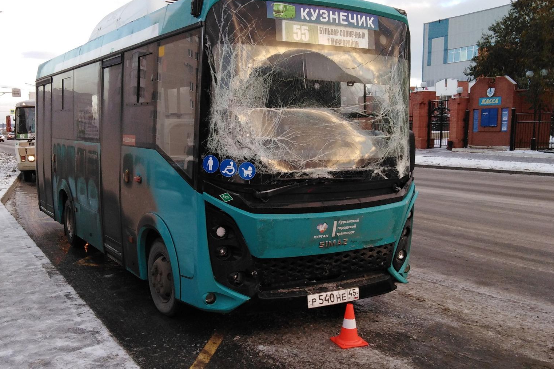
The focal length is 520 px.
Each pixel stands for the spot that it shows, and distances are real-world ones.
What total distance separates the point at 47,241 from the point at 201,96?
5.70 metres

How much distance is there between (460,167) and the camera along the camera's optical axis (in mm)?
22058

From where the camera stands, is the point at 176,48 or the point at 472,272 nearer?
the point at 176,48

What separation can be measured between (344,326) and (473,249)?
13.2 ft

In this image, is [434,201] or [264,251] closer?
[264,251]

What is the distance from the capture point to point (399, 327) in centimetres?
463

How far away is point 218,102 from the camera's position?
4.05 m

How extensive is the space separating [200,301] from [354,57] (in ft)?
8.20

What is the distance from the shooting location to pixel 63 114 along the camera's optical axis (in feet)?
25.6

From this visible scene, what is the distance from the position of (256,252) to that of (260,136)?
36.5 inches

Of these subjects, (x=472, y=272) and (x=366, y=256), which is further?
(x=472, y=272)

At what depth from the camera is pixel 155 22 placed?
193 inches

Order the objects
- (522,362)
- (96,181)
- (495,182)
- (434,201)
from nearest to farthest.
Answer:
1. (522,362)
2. (96,181)
3. (434,201)
4. (495,182)

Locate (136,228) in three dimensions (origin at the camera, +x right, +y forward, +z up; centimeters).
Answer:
(-140, 516, -44)

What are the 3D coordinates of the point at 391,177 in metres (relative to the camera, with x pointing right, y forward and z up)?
(1.04, 4.69, 0.07)

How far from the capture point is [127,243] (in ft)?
18.0

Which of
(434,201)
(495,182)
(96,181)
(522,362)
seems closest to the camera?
(522,362)

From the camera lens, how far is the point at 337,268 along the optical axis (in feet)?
14.7

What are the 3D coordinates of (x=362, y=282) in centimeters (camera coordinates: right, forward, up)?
(75, 456, -86)

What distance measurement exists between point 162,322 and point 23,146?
1713 cm

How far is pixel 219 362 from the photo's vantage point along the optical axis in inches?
156

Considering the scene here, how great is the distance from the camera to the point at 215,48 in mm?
4043

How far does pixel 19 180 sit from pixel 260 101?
18.4 metres
